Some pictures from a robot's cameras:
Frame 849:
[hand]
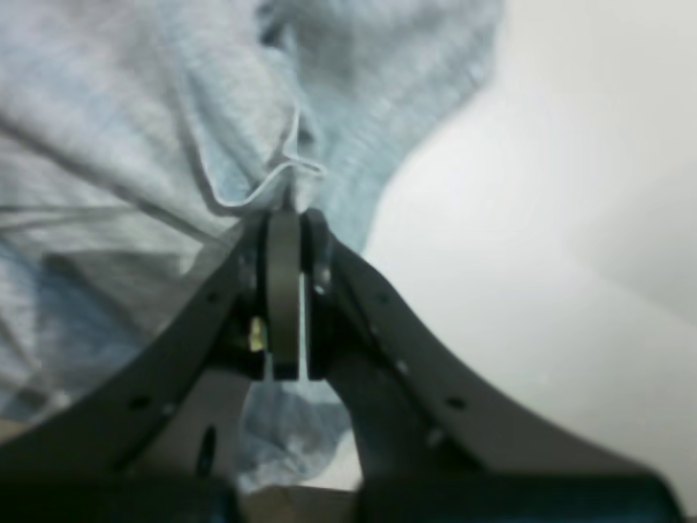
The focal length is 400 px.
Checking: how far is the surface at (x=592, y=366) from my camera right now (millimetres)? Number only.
249
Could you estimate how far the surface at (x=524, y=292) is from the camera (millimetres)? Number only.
217
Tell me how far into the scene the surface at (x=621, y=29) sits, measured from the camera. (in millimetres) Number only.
202
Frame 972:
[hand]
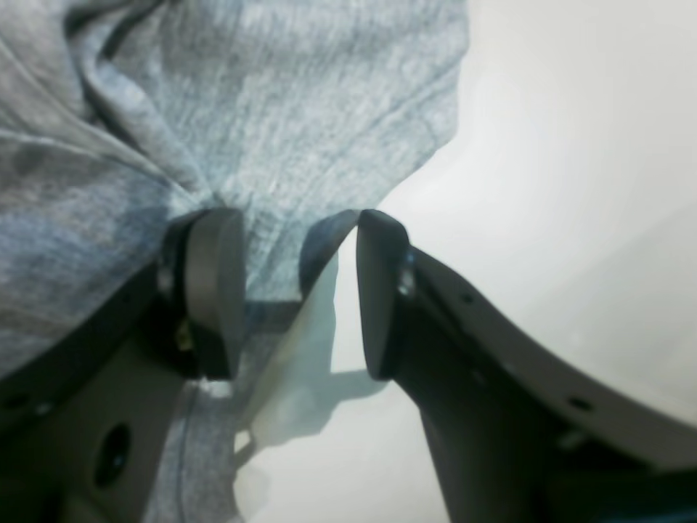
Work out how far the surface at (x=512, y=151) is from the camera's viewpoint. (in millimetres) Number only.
154
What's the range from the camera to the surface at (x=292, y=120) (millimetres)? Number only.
112
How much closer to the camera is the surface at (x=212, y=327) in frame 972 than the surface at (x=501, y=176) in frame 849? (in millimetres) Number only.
118
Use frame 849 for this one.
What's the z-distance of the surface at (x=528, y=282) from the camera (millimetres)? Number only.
217
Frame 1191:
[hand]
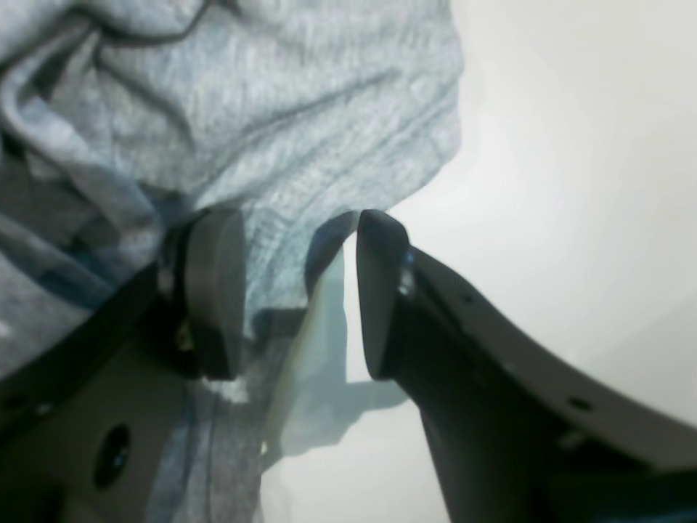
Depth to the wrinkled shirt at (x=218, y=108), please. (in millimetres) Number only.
95
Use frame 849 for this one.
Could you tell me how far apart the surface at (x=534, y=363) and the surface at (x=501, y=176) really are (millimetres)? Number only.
110
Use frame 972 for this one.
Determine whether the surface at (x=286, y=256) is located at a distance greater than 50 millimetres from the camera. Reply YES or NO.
YES.
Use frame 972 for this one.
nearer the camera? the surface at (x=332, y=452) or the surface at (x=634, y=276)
surface at (x=332, y=452)
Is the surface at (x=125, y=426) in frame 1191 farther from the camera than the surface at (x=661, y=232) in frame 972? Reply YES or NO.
NO.
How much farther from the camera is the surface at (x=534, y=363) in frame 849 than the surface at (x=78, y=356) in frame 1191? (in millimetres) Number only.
172
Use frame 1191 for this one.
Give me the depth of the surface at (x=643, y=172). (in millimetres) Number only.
175
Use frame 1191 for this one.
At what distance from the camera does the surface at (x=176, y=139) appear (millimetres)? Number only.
96
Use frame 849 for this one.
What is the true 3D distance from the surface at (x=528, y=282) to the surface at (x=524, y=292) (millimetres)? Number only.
5
